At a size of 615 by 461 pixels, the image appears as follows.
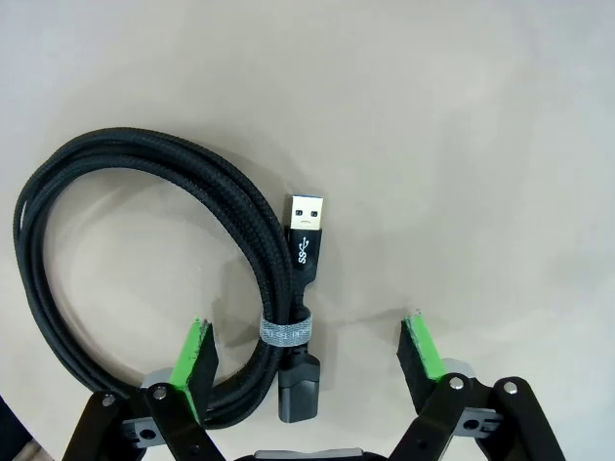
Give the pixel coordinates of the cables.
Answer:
(143,162)

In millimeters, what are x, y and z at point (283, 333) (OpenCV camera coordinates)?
(-9, 39, 129)

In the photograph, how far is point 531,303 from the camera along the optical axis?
0.468ft

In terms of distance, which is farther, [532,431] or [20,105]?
[20,105]

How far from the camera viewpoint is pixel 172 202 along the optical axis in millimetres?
136

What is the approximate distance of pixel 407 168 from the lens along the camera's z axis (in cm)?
13.0

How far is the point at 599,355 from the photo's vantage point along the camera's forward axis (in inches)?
5.92

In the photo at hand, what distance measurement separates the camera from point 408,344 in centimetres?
12.7

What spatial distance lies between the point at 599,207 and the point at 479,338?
0.089m

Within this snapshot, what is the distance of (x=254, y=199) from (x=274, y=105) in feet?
0.118

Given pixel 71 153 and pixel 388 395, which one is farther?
pixel 388 395

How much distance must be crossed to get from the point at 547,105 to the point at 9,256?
0.277m

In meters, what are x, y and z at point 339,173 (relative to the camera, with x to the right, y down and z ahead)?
(0.012, -0.021, 0.131)

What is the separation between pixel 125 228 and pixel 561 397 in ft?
0.839

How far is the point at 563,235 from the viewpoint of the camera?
13.4 centimetres

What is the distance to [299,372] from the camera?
0.136 m

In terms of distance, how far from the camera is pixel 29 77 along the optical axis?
122mm
